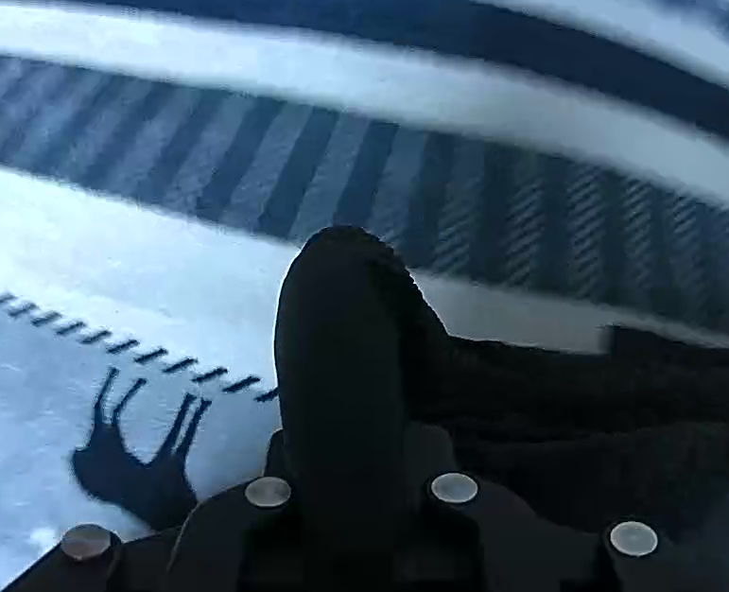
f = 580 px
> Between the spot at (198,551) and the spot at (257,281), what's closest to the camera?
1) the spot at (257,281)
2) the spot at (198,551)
2)
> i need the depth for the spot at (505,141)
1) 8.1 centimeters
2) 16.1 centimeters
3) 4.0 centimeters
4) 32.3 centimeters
4)
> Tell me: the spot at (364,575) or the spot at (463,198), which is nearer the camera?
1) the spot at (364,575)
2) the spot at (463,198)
1)
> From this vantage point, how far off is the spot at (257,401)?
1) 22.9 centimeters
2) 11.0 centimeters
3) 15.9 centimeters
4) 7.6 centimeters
1)
